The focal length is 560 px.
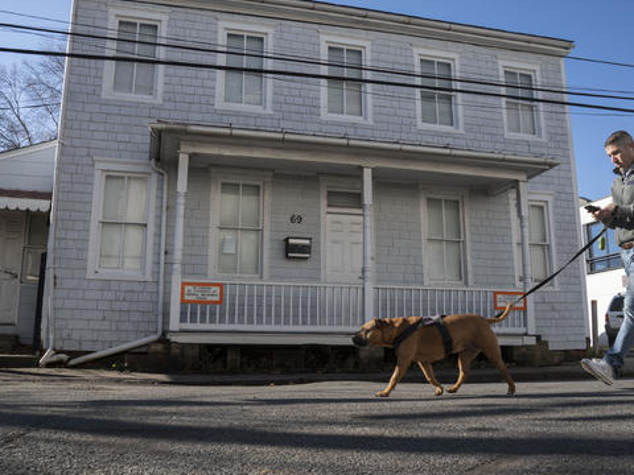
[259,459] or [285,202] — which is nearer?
[259,459]

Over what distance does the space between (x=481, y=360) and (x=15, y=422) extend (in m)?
8.59

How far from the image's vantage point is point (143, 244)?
10.2 metres

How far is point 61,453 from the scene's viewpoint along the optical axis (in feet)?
8.90

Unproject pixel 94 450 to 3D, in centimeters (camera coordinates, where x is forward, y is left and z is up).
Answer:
(277, 111, -106)

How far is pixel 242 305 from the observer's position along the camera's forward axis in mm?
9657

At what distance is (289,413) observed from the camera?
384cm

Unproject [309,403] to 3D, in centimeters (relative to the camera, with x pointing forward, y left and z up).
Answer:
(444, 6, -131)

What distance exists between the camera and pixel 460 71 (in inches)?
490

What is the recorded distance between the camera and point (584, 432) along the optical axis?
10.2 feet

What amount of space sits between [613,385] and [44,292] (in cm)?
869

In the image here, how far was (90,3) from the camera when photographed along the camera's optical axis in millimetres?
10623

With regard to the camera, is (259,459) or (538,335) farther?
(538,335)

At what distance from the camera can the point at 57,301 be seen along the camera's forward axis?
9604mm

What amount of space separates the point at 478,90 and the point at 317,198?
4530 mm

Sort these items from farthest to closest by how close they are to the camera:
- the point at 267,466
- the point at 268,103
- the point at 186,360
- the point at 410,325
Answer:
the point at 268,103 → the point at 186,360 → the point at 410,325 → the point at 267,466

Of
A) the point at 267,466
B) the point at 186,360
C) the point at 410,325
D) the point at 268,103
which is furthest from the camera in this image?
the point at 268,103

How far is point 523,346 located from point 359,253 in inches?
138

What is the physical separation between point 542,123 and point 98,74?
949cm

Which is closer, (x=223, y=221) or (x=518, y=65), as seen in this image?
(x=223, y=221)

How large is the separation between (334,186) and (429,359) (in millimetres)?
6253

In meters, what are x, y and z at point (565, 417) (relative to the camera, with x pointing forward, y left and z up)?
(3.58, -1.57, -1.14)

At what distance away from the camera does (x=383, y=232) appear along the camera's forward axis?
36.9ft
